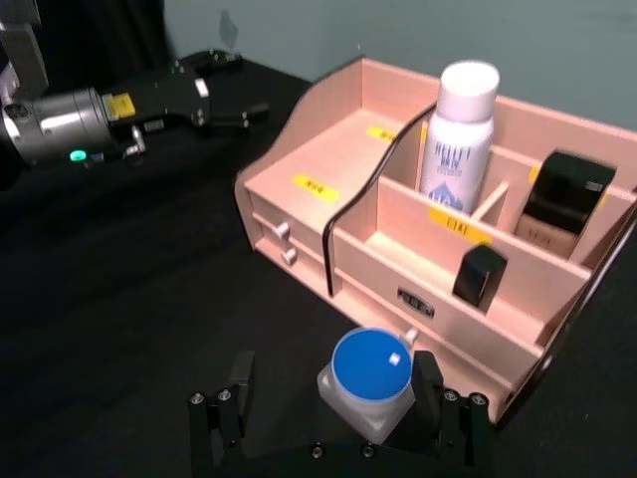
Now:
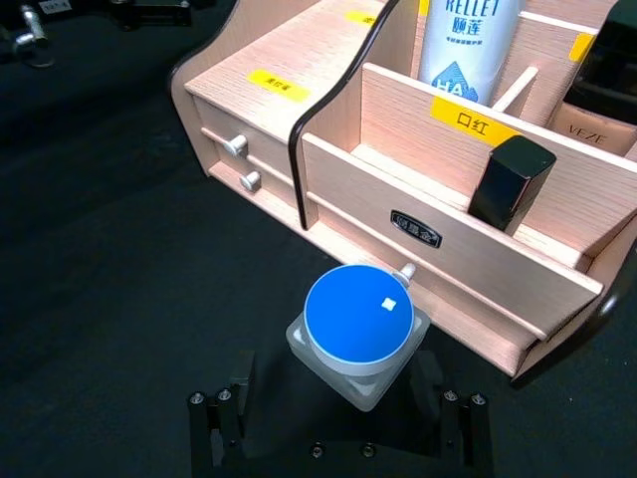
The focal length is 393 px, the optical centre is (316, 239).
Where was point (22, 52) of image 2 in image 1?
[127, 157]
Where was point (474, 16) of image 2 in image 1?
[454, 159]
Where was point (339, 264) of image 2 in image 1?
[357, 326]
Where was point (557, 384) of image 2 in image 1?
[531, 431]
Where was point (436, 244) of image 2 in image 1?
[430, 315]
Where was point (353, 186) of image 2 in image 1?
[370, 269]
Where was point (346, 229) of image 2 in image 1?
[364, 298]
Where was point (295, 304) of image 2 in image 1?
[322, 356]
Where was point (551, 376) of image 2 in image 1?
[526, 424]
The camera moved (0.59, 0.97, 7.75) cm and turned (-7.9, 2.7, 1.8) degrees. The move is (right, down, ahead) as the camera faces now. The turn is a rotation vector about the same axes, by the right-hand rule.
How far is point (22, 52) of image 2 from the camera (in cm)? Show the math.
Match in image 1: (127, 157)
Lens distortion: small
Without the rotation = (127, 157) rotated by (7.9, -2.7, -1.8) degrees = (92, 102)
Shift in x = 92 - 22 = 70 px
Pixels from centre = 92 - 316 = -224 px
Depth = (focal length * move right - pixels from centre * move ahead) / shift = (393 * 0.59 - (-224) * 7.75) / 70 = (231.87 - (-1736)) / 70 = 1967.87 / 70 = 28.1 cm
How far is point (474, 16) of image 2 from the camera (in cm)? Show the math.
Match in image 1: (454, 159)
Lens distortion: small
Without the rotation = (454, 159) rotated by (7.9, -2.7, -1.8) degrees = (435, 98)
Shift in y = 98 - 16 = 82 px
Pixels from centre = 98 - 239 = -141 px
Depth = (focal length * move down - pixels from centre * move ahead) / shift = (393 * 0.97 - (-141) * 7.75) / 82 = (381.21 - (-1092.75)) / 82 = 1473.96 / 82 = 18.0 cm
